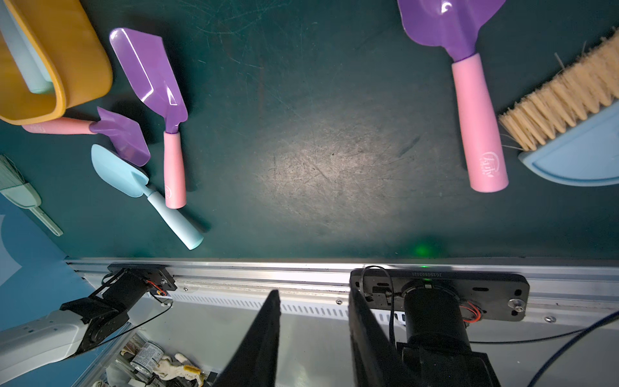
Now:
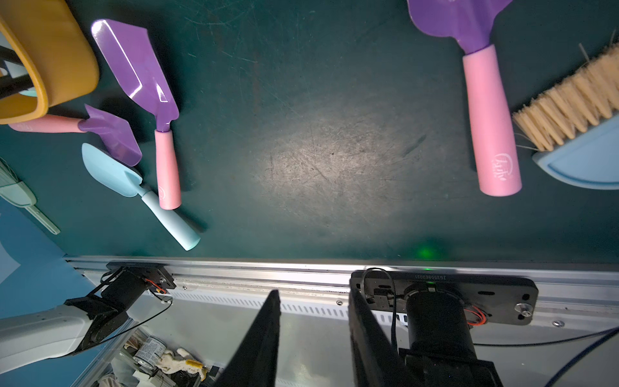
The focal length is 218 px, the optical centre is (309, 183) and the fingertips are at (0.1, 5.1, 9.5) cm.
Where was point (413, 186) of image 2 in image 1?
[409, 185]
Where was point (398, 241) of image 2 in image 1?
[395, 239]
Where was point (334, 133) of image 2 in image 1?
[335, 135]
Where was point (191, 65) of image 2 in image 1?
[201, 70]
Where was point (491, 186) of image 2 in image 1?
[480, 183]
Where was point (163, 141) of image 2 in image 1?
[171, 142]
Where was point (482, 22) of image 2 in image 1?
[468, 33]
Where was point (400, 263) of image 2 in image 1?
[398, 261]
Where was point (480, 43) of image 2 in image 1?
[467, 51]
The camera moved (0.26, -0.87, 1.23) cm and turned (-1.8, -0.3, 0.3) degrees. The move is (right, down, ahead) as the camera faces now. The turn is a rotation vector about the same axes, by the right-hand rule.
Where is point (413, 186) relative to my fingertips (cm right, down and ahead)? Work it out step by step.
In image 1: (409, 185)
Lens distortion: small
With the camera's turn undone = (409, 185) rotated by (1.8, 0.3, -0.3) degrees = (410, 178)
Shift in y = 178 - 186 = -8 px, too small to triangulate
Depth ≈ 21.5 cm
Right of the camera = (x - centre x) * depth / focal length = (413 - 309) * 21.5 / 218 = 10.3 cm
Down from the camera = (y - centre y) * depth / focal length = (186 - 183) * 21.5 / 218 = 0.3 cm
From the fingertips = (right, down, depth) - fingertips = (10.3, 0.3, 21.5) - (0.1, 5.1, 9.5) = (10.2, -4.8, 12.0) cm
Is that point where the fingertips would close? no
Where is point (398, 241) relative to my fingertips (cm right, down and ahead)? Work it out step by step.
In image 1: (395, 239)
Lens distortion: small
With the camera's turn undone = (395, 239) rotated by (1.8, 0.3, -0.3) degrees = (396, 231)
Shift in y = 231 - 241 = -10 px
Pixels from centre = 231 - 183 = 48 px
Depth = (focal length * move down - pixels from centre * move ahead) / shift = (218 * (-0.87) - 48 * 1.23) / (-10) = (-189.66 - 59.04) / (-10) = -248.7 / (-10) = 24.9 cm
Right of the camera ≈ 10.2 cm
Down from the camera ≈ 6.3 cm
From the fingertips = (right, down, depth) - fingertips = (10.2, 6.3, 24.9) - (0.1, 5.1, 9.5) = (10.1, 1.2, 15.4) cm
Is that point where the fingertips would close? no
